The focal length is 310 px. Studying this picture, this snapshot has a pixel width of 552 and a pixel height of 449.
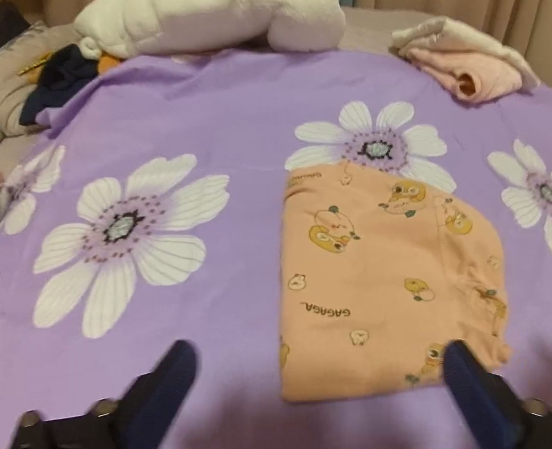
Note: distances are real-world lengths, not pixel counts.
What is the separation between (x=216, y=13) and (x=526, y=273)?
0.56 m

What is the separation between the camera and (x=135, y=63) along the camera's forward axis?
0.46 metres

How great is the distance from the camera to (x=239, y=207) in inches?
12.99

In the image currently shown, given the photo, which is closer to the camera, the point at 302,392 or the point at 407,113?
the point at 302,392

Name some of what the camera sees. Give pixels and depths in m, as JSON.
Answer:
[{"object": "folded peach garment", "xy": [373, 273], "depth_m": 0.241}, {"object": "purple flowered bedsheet", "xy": [204, 123], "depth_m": 0.454}, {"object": "rolled white fleece blanket", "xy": [208, 7], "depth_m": 0.390}, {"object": "pale pink folded garment", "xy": [468, 58], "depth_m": 0.434}]

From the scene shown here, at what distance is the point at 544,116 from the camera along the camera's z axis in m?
0.46

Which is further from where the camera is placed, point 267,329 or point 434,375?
point 267,329

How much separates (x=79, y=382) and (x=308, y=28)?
55.0 centimetres

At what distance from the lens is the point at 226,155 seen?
1.307 ft

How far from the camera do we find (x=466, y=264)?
23.7 centimetres

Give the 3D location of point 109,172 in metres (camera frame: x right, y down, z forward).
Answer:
(-0.238, -0.078, 0.391)

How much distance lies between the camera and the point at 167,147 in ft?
1.39

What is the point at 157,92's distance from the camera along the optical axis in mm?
488

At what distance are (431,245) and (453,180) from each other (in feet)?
0.52

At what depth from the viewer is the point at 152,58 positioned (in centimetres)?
47.3

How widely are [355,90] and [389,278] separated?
0.37 m

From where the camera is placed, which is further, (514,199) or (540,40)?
(540,40)

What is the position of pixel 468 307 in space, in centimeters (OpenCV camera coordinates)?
(15.5, 6.5, 20.9)
